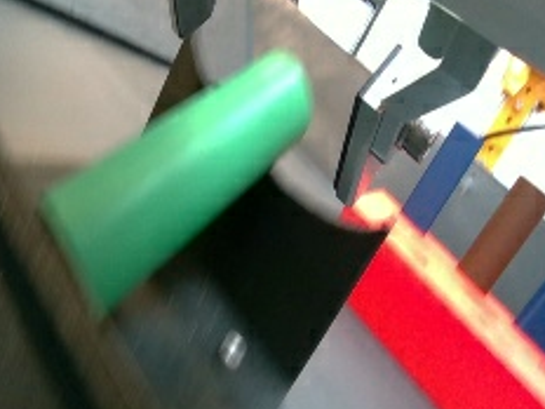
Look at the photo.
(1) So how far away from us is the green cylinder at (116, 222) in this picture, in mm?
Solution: The camera is 100 millimetres from the green cylinder at (116, 222).
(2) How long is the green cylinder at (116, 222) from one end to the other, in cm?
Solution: around 9.9 centimetres
